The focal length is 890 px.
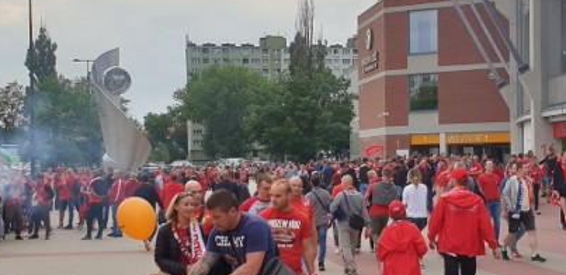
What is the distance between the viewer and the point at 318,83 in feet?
201

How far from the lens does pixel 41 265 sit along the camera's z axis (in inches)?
659

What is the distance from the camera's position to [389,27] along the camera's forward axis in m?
59.1

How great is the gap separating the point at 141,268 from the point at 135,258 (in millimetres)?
1762

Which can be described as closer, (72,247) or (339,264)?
(339,264)

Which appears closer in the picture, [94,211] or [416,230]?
[416,230]

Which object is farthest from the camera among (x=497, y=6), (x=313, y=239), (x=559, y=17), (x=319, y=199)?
(x=497, y=6)

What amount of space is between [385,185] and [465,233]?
599 centimetres

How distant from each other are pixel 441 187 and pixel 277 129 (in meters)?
40.0

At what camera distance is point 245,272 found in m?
5.86

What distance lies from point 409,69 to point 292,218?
51.9 metres

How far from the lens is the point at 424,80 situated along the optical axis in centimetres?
5813

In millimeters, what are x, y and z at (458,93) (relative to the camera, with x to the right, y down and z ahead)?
(11266, -2835, 56743)

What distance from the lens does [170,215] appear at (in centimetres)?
750

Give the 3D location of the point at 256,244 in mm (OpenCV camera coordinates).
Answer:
(-178, 724, 5984)

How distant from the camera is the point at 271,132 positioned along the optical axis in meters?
58.4

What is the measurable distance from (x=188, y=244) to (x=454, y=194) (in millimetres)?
3069

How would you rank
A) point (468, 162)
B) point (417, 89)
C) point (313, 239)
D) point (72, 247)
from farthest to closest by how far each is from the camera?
point (417, 89)
point (468, 162)
point (72, 247)
point (313, 239)

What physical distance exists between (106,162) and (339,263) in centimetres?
2016

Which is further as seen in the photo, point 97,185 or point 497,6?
point 497,6

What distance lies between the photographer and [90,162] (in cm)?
7134

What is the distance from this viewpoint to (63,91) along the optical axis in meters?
66.1

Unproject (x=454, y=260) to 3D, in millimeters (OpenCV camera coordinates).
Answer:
(1762, 1263, 9055)
